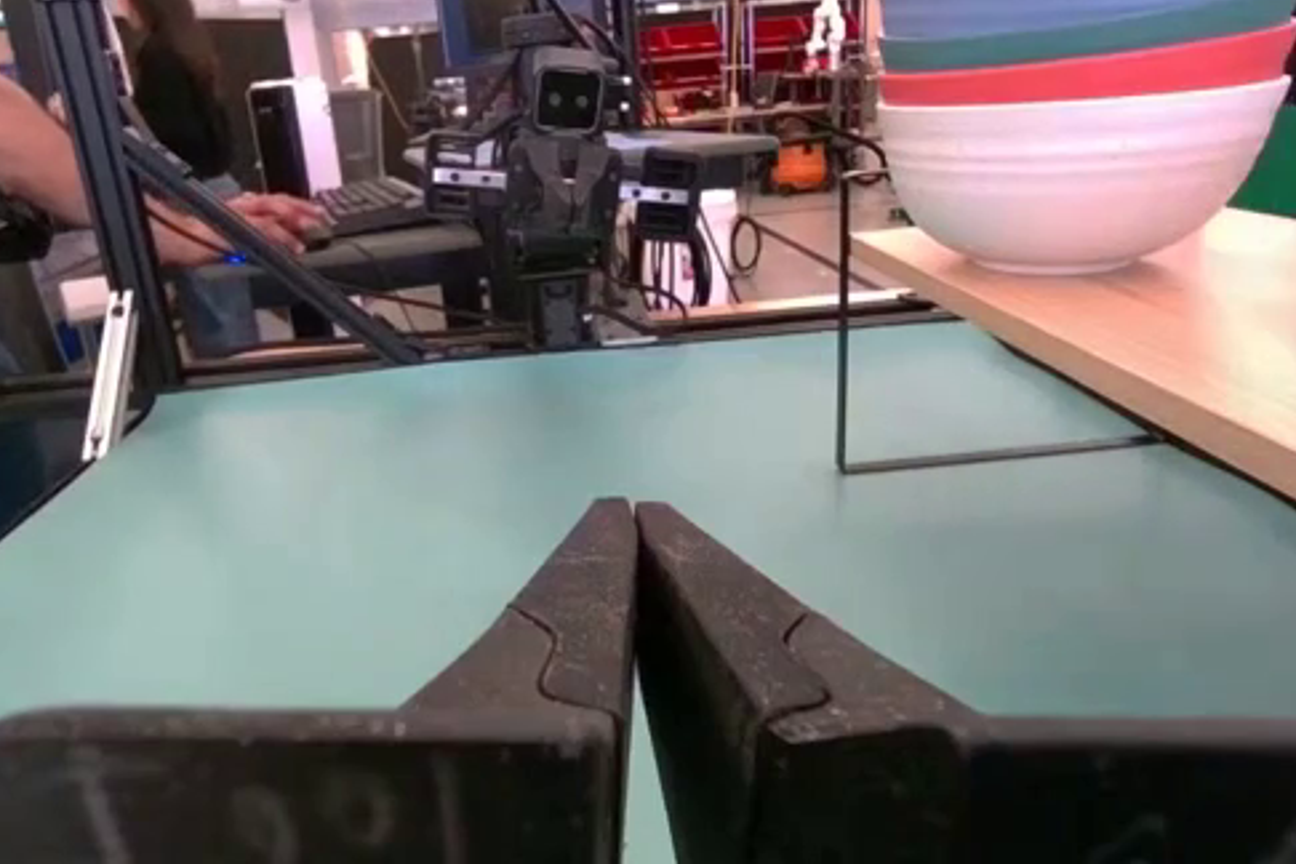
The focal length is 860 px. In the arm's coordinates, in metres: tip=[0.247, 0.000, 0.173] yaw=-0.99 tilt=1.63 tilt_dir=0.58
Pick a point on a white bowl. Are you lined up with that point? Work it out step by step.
White bowl: pixel (1057, 185)
Going straight down, the gripper lands: below the picture
Offset right in the picture ≈ 0.186 m
Offset up in the picture ≈ 0.238 m
Picture right, in the arm's axes = (cos(yaw), sin(yaw)) = (cos(-0.99), sin(-0.99)) = (0.549, -0.836)
Picture up, in the arm's axes = (-sin(yaw), cos(yaw)) = (0.836, 0.549)
Move = offset right × picture right + offset up × picture up = 0.186 × (0.549, -0.836) + 0.238 × (0.836, 0.549) = (0.301, -0.025) m
New position = tip + move = (0.247, 0.000) + (0.301, -0.025) = (0.548, -0.025) m
Distance to move = √(0.301² + (-0.025)²) = 0.302 m
Lined up (within 0.02 m)? 0.302 ≥ 0.02, so no
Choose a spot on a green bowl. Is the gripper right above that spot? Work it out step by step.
Green bowl: pixel (1246, 12)
Going straight down, the gripper lands: below the picture
Offset right in the picture ≈ 0.237 m
Offset up in the picture ≈ 0.221 m
Picture right, in the arm's axes = (cos(yaw), sin(yaw)) = (cos(-0.99), sin(-0.99)) = (0.549, -0.836)
Picture up, in the arm's axes = (-sin(yaw), cos(yaw)) = (0.836, 0.549)
Move = offset right × picture right + offset up × picture up = 0.237 × (0.549, -0.836) + 0.221 × (0.836, 0.549) = (0.315, -0.077) m
New position = tip + move = (0.247, 0.000) + (0.315, -0.077) = (0.562, -0.077) m
Distance to move = √(0.315² + (-0.077)²) = 0.324 m
Lined up (within 0.02 m)? 0.324 ≥ 0.02, so no
